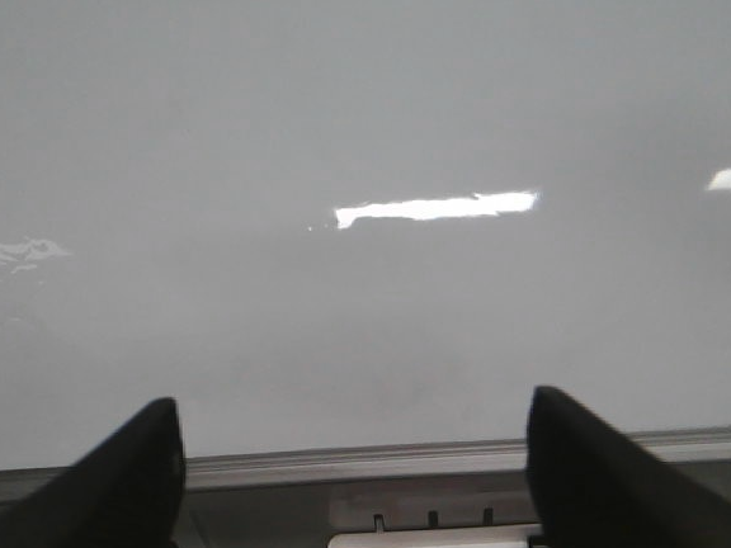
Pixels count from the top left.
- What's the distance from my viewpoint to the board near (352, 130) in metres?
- approx. 0.339 meters
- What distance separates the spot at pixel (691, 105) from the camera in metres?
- approx. 0.330 meters
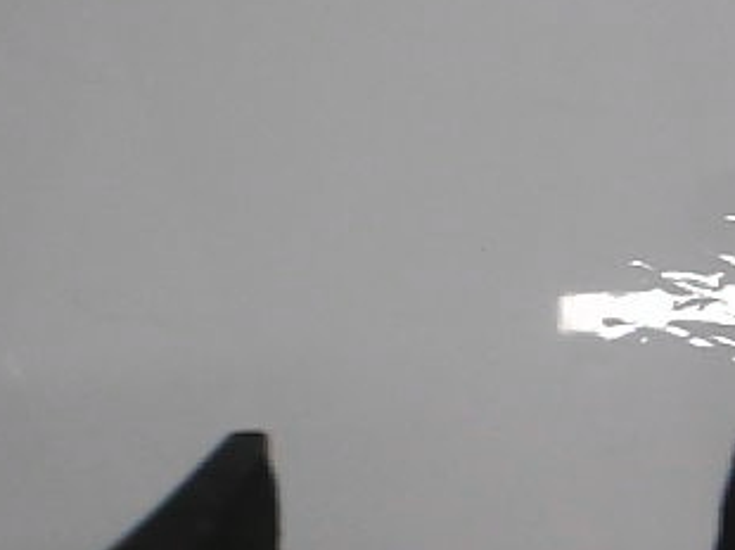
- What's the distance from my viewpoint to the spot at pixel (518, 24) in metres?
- approx. 0.401 meters
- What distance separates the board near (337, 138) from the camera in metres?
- approx. 0.405 meters
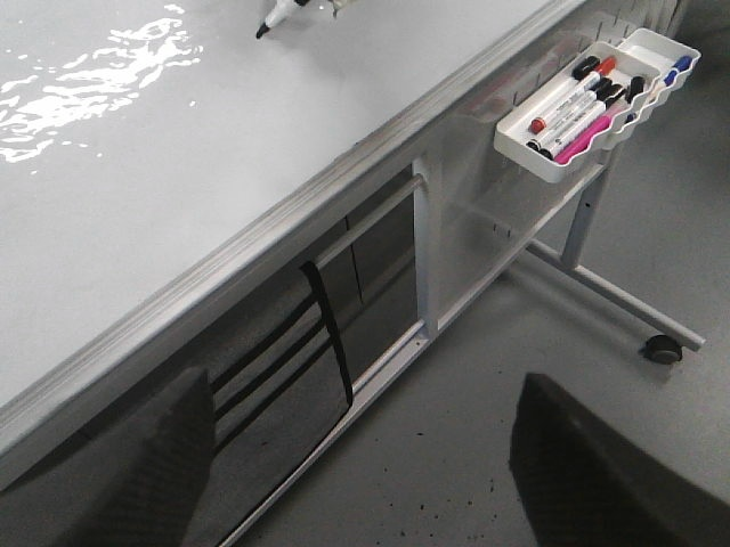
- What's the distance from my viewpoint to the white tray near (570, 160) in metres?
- approx. 0.545 meters
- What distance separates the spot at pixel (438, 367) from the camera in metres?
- approx. 1.179 meters
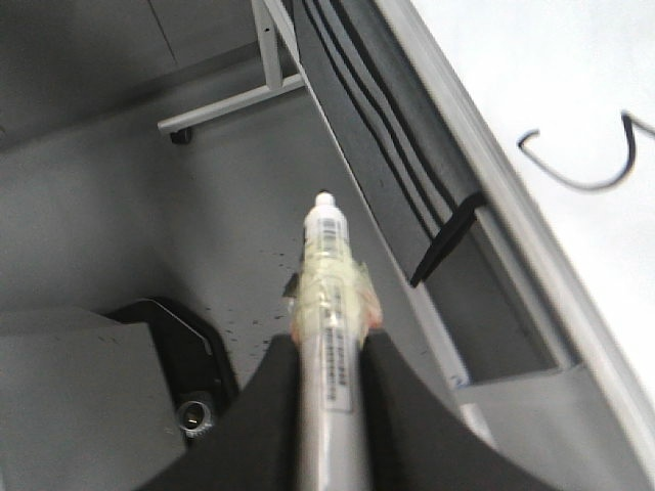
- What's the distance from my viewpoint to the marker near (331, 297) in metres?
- approx. 0.120 meters
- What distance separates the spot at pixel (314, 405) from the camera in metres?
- approx. 0.095 meters
